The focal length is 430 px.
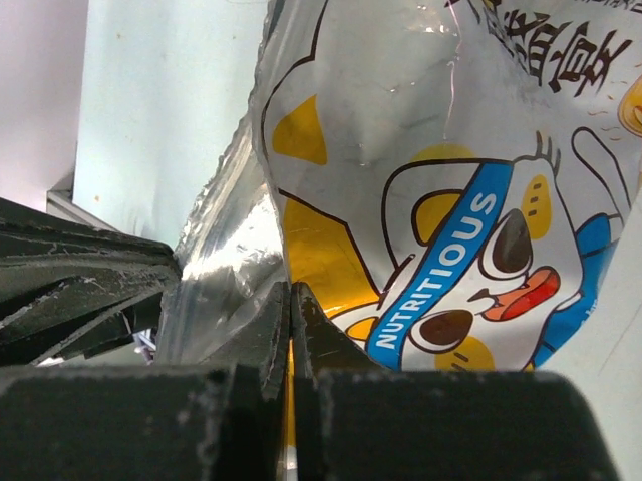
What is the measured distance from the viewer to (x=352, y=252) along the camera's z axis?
0.152 meters

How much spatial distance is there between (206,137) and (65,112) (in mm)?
328

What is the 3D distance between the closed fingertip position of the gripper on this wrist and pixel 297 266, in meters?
0.009

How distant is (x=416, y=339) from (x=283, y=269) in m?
0.065

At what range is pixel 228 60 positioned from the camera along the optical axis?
17.50 inches

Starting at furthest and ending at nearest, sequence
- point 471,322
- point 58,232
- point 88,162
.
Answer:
point 88,162 > point 471,322 > point 58,232

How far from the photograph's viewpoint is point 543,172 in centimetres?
16.1

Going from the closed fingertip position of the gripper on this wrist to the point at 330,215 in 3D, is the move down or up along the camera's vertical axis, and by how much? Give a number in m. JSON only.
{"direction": "up", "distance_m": 0.026}

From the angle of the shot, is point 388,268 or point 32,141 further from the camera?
point 32,141

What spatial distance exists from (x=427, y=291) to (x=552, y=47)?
0.330ft

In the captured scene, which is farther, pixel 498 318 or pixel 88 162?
pixel 88 162

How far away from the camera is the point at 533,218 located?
0.163 m

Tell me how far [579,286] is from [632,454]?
213mm

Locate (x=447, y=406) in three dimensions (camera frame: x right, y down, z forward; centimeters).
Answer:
(1.0, 1.3, 3.3)

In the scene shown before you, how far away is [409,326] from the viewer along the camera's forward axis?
170mm

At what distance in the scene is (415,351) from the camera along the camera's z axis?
178 millimetres

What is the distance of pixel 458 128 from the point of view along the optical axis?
0.142 meters

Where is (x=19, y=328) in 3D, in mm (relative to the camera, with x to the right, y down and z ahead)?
(-110, 32, 150)

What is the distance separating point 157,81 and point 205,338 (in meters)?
0.443

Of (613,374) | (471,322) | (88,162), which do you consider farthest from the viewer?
(88,162)

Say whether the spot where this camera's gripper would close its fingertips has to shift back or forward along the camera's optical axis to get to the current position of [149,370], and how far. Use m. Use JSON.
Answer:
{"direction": "back", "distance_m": 0.115}

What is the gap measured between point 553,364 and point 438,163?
0.819ft

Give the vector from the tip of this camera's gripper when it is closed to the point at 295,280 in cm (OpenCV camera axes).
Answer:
(0.1, -0.4, 0.1)

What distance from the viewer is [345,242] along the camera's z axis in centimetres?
15.0

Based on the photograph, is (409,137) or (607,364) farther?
(607,364)

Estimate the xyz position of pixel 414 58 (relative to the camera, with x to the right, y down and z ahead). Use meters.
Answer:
(0.028, -0.056, 0.134)

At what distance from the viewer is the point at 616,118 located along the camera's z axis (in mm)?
181
